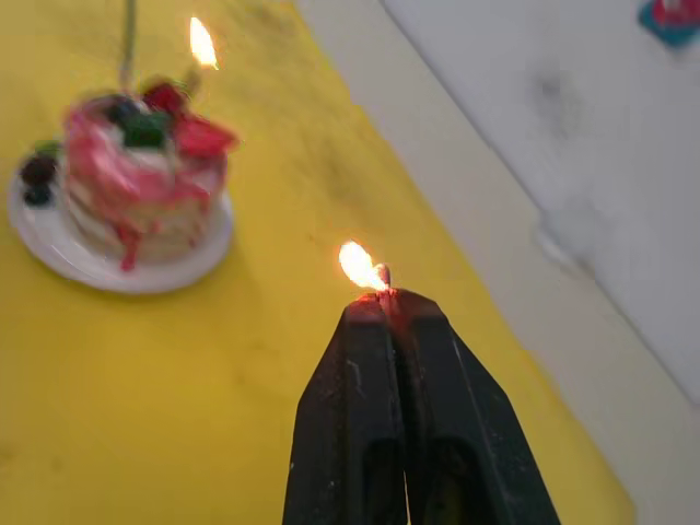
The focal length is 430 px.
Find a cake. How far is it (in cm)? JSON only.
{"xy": [142, 181], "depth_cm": 20.7}
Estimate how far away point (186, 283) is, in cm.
25.1
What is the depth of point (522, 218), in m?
0.601
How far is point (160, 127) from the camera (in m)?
0.211
